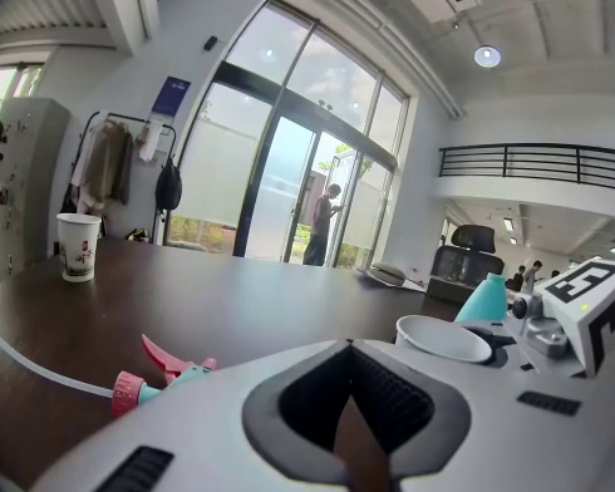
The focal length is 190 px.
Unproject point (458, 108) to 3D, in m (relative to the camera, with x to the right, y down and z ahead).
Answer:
(3.356, -3.288, 2.939)

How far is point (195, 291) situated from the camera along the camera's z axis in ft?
0.98

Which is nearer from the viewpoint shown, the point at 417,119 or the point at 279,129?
the point at 279,129

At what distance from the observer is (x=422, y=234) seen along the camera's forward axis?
12.473ft

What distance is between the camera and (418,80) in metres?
2.79

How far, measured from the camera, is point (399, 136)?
329.1 cm

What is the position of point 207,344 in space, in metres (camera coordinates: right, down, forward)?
(-0.112, 0.105, 0.189)

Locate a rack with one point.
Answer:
(97, 160)

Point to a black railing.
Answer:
(556,160)

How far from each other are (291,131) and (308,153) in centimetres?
41.1

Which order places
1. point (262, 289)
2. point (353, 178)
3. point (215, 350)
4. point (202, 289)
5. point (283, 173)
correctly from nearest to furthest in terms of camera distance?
point (215, 350) < point (202, 289) < point (262, 289) < point (283, 173) < point (353, 178)

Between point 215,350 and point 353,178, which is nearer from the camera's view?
point 215,350

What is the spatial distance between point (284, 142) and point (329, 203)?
1114mm

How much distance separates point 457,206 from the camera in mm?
3982

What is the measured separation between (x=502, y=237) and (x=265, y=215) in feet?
22.08

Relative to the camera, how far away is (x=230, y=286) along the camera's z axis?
0.36 m

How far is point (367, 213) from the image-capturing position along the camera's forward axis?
341.4cm

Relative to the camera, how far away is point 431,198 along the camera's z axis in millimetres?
3682

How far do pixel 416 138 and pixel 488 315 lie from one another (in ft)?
13.99
